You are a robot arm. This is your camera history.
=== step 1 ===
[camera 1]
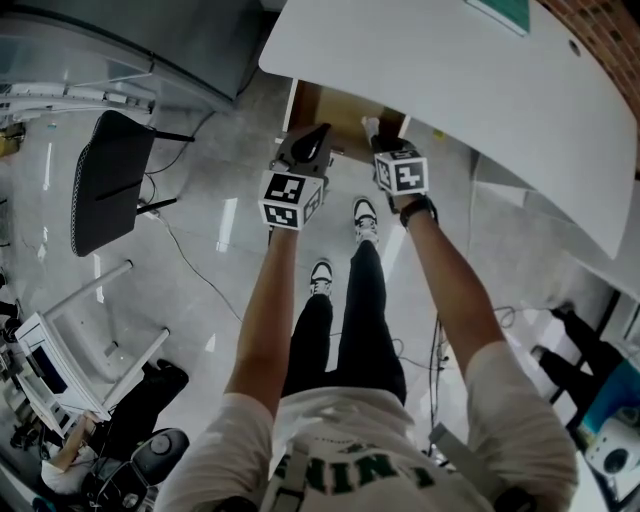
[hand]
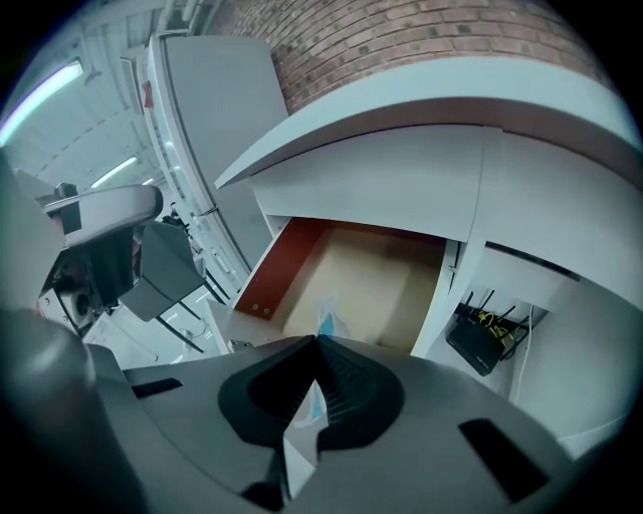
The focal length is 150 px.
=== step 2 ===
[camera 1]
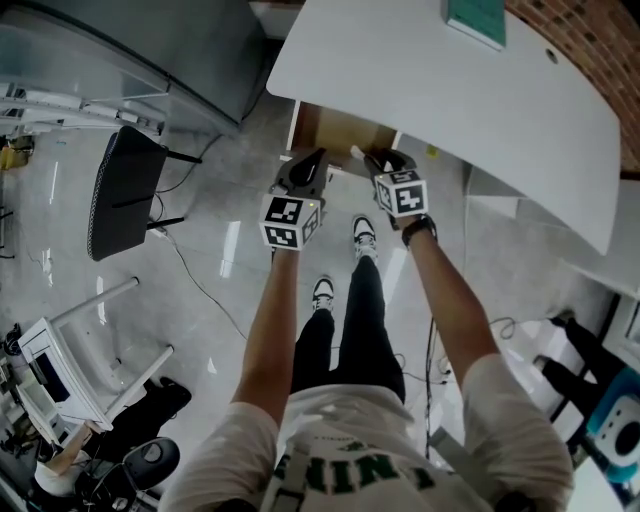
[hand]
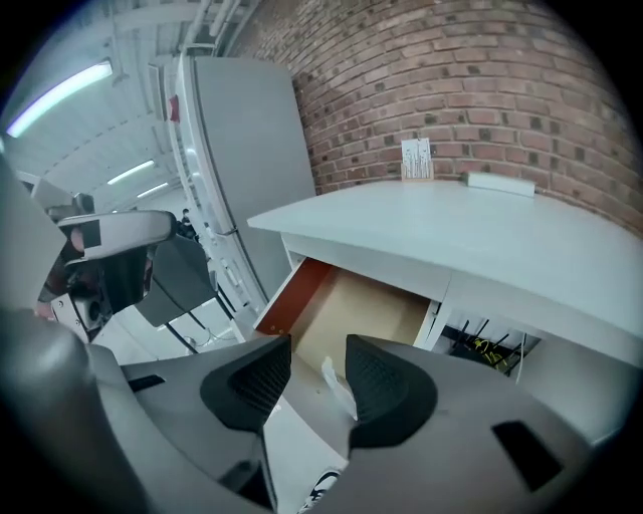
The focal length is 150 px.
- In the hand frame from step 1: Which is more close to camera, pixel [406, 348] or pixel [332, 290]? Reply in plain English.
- Pixel [406, 348] is the nearer one.
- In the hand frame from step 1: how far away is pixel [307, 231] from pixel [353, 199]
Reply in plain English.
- Somewhere around 0.218 metres.
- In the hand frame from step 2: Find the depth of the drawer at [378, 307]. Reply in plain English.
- 0.302 metres or so.
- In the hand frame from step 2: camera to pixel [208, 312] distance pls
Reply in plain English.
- Approximately 1.088 metres.
